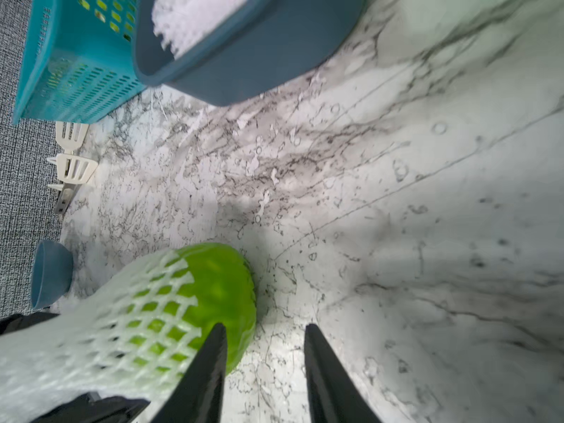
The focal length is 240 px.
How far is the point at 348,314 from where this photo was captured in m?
0.13

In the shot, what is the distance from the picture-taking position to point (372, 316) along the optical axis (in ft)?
0.40

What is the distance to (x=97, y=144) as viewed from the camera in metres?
0.43

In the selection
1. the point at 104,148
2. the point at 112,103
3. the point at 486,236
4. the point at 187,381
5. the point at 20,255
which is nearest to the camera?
the point at 187,381

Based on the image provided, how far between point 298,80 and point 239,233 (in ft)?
0.36

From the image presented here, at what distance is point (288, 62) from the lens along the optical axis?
13.8 centimetres

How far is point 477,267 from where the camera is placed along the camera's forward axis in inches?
3.98

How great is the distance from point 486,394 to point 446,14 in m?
0.15

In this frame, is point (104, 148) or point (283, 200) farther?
point (104, 148)

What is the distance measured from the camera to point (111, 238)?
0.34m

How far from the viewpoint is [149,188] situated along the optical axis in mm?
282

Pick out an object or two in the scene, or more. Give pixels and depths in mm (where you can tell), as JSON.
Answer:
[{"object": "custard apple", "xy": [218, 286], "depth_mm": 126}, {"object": "foam net", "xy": [143, 311]}]

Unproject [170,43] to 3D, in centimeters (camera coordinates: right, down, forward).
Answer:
(-7.9, -11.1, 15.9)

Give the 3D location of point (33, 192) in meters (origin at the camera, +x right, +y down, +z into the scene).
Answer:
(-0.611, -0.044, 0.542)

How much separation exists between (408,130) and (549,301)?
0.263 ft

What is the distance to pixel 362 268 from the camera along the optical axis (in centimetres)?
12.7

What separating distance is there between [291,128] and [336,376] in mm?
135

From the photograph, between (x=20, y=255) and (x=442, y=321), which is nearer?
(x=442, y=321)
